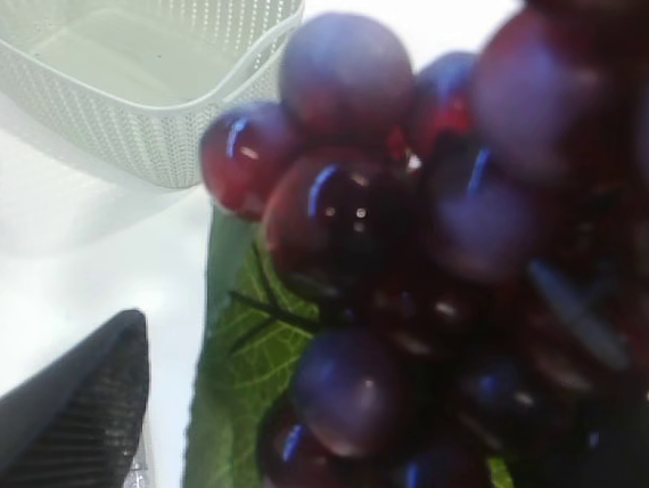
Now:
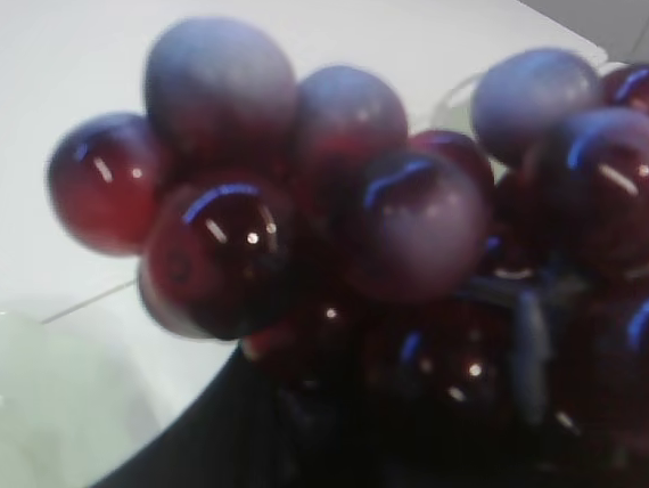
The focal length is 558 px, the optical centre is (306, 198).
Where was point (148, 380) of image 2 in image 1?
out of view
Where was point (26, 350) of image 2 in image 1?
out of view
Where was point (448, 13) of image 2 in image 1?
out of view
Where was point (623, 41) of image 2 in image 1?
out of view
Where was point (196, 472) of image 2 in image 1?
on the gripper
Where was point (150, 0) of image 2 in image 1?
out of view
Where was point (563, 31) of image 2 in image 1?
out of view
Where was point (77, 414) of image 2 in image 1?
out of view
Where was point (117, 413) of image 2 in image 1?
out of view
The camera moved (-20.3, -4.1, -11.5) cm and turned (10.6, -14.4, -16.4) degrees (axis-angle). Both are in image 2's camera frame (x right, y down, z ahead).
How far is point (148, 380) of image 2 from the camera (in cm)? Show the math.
Match in image 1: out of view, so can't triangulate
Estimated depth ≈ 41.3 cm
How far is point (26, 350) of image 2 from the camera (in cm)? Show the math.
Match in image 1: out of view, so can't triangulate
Estimated depth ≈ 37.6 cm
